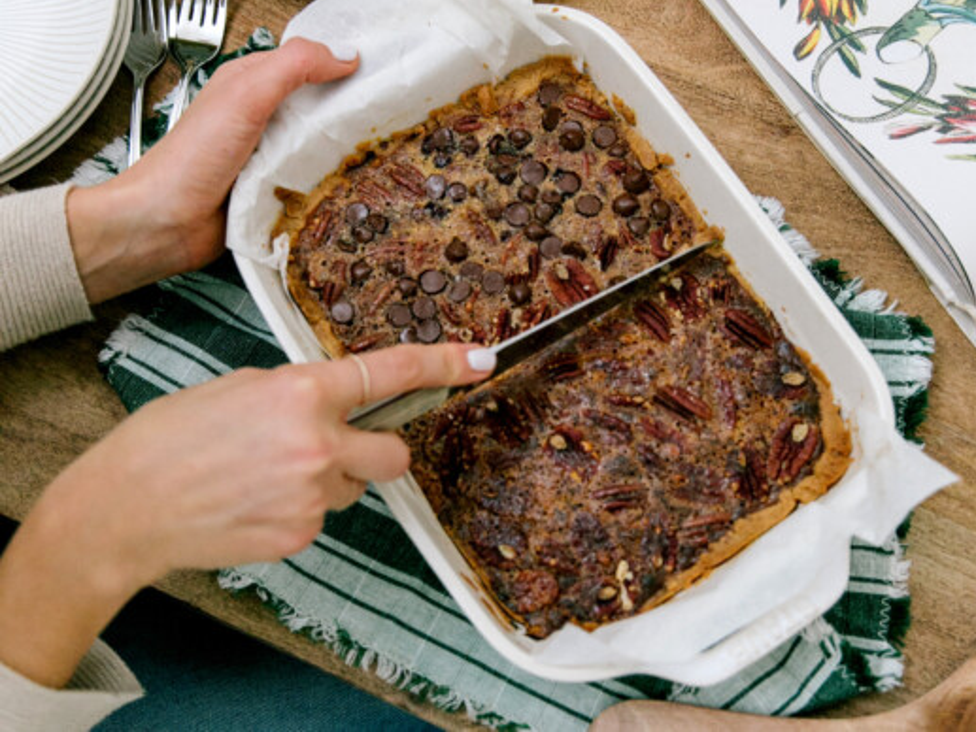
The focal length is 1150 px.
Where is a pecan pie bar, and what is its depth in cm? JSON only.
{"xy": [603, 399], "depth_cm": 58.6}
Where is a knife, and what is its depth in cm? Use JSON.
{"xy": [518, 348], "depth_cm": 56.1}
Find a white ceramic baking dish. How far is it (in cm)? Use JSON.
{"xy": [763, 278], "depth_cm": 58.1}
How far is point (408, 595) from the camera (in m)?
0.59
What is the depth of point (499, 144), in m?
0.60
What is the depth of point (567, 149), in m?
0.60
